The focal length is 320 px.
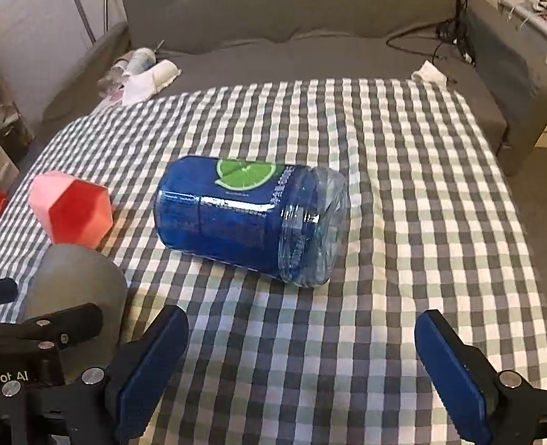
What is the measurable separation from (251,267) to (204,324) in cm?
5.5

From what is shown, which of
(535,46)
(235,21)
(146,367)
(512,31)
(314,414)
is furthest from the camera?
(235,21)

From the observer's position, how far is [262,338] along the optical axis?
0.611 feet

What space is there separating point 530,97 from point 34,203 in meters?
0.841

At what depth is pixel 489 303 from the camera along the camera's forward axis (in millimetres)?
167

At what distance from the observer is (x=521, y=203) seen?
2.466 feet

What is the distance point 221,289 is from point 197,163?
0.274ft

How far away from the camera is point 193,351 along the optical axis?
0.615 ft

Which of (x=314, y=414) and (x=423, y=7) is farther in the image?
(x=423, y=7)

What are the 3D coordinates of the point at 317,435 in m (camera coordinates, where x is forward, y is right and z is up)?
(0.145, 0.021, -0.115)

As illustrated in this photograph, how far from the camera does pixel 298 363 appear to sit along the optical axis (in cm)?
17.3

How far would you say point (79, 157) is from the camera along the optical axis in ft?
1.170

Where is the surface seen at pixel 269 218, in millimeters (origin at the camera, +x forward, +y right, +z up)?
(162, -2, 2)

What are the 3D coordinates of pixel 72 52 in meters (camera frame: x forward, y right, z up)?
(1.181, -0.997, 0.813)

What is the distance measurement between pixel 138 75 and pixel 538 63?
1.083 metres

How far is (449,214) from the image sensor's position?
21.2 cm

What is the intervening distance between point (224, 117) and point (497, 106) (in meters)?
0.661

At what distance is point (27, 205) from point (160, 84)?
25.79 inches

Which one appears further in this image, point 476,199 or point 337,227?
point 476,199

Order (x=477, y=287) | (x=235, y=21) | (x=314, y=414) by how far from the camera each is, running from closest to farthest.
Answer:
(x=314, y=414)
(x=477, y=287)
(x=235, y=21)

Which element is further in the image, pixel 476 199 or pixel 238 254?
pixel 476 199

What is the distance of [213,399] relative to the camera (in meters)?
0.166

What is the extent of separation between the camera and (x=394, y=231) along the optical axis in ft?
0.707
